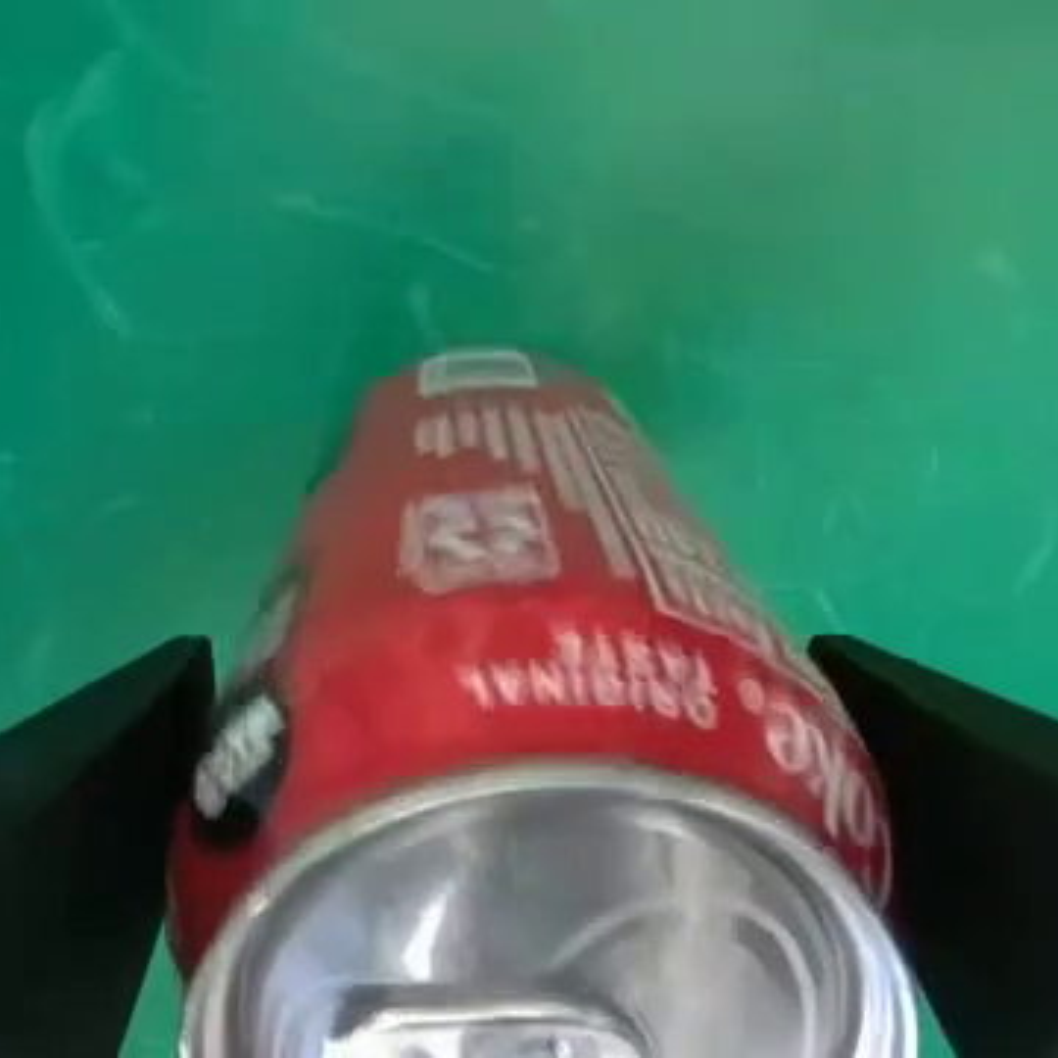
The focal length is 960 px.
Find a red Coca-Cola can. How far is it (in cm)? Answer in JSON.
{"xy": [533, 733], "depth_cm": 6.8}
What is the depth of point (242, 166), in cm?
16.6
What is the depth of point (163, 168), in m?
0.167
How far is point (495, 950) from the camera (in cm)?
7.0
